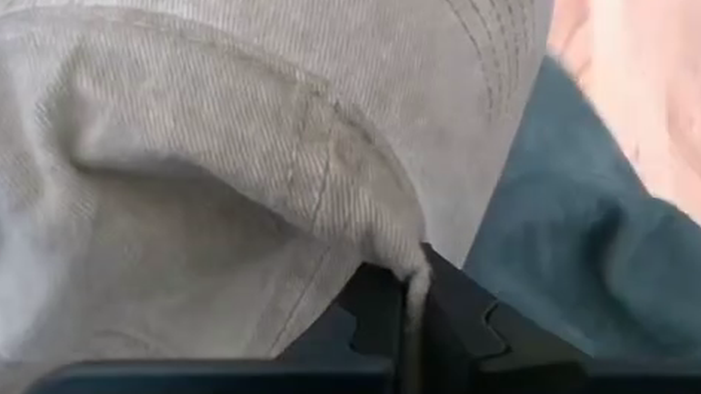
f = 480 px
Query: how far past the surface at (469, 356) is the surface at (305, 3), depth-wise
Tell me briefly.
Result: By about 3.2 centimetres.
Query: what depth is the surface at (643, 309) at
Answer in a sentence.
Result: The depth is 21.5 centimetres.
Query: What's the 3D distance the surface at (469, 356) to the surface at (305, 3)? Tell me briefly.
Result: 7.0 centimetres
